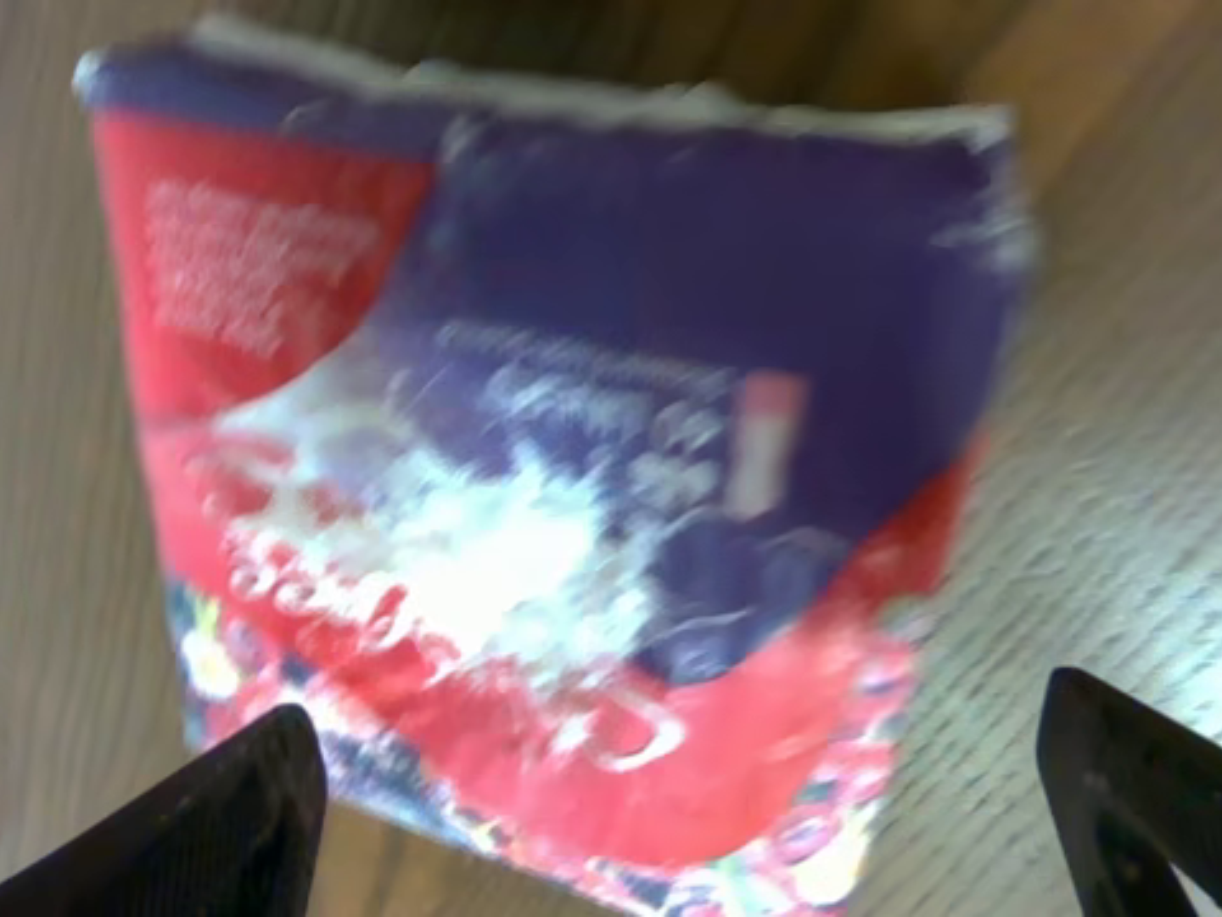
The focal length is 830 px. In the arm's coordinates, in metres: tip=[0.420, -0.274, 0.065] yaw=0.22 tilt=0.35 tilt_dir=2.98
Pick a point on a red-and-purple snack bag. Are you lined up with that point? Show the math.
Red-and-purple snack bag: pixel (563, 485)
Where the gripper would land: (699, 678)
Error right in the image ≈ -0.018 m
Error up in the image ≈ 0.026 m
Image right, in the arm's axes = (cos(yaw), sin(yaw)) = (cos(0.22), sin(0.22)) = (0.976, 0.218)
Image up, in the arm's axes = (-sin(yaw), cos(yaw)) = (-0.218, 0.976)
Move = error right × image right + error up × image up = -0.018 × (0.976, 0.218) + 0.026 × (-0.218, 0.976) = (-0.023, 0.021) m
New position = tip + move = (0.420, -0.274) + (-0.023, 0.021) = (0.397, -0.253) m
Length of the move = √((-0.023)² + 0.021²) = 0.031 m
Lined up (within 0.02 m)? 0.031 ≥ 0.02, so no
